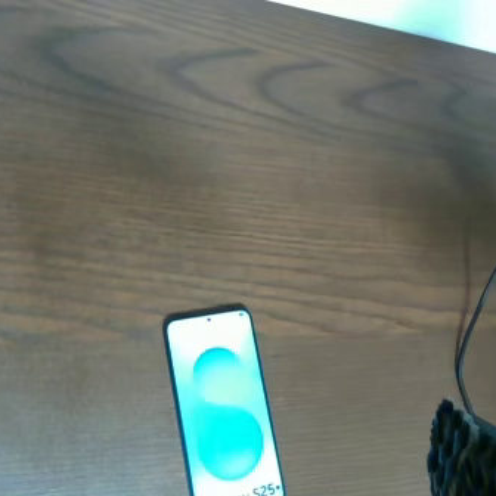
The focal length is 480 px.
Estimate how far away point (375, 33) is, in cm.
54.5
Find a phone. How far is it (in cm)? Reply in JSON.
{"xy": [223, 411], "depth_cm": 37.6}
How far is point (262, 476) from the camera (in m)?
0.37
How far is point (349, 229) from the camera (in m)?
0.47
